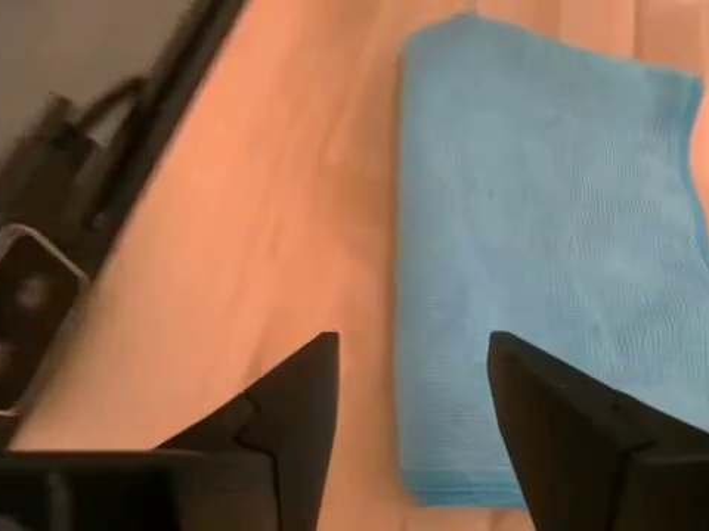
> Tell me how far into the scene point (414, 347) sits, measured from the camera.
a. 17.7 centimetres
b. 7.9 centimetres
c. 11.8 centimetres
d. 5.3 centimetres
a. 17.7 centimetres
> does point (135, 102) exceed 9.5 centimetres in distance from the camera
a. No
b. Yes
b. Yes
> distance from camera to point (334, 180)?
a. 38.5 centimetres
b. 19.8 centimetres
b. 19.8 centimetres
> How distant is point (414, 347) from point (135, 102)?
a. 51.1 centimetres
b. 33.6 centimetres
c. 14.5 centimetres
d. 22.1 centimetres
c. 14.5 centimetres
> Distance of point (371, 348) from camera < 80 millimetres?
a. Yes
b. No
b. No
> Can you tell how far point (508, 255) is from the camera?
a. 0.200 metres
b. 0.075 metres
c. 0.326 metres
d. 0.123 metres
a. 0.200 metres
